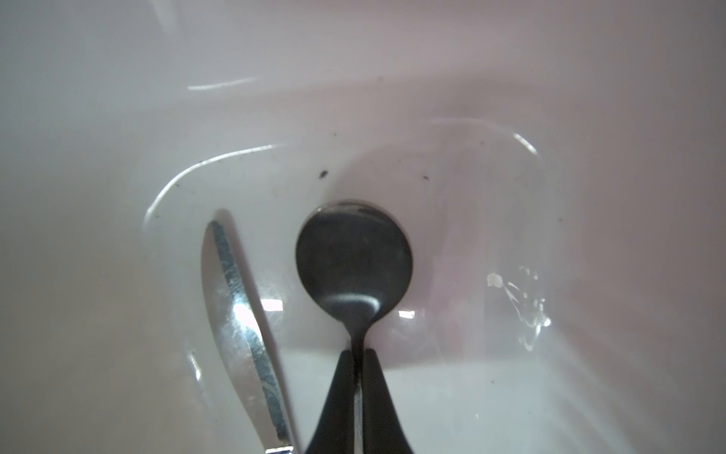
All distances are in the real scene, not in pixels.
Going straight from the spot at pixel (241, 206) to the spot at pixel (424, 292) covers 7 cm.
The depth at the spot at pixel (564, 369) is 10 cm.
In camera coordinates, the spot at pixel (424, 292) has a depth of 9 cm.
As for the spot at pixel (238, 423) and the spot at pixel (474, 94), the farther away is the spot at pixel (238, 423).
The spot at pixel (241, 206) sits 8 cm from the camera.
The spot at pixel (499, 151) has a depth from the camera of 7 cm.
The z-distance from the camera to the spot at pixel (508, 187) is 8 cm.
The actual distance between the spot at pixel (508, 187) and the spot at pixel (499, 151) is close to 1 cm.
